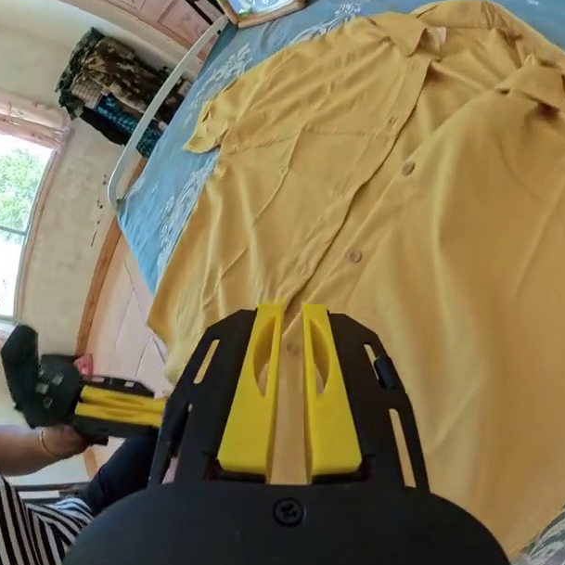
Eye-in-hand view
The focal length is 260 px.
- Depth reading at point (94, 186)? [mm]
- 2373 mm
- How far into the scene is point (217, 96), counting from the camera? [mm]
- 609 mm
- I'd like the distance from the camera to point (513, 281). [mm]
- 167 mm
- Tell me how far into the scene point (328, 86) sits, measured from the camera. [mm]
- 360 mm
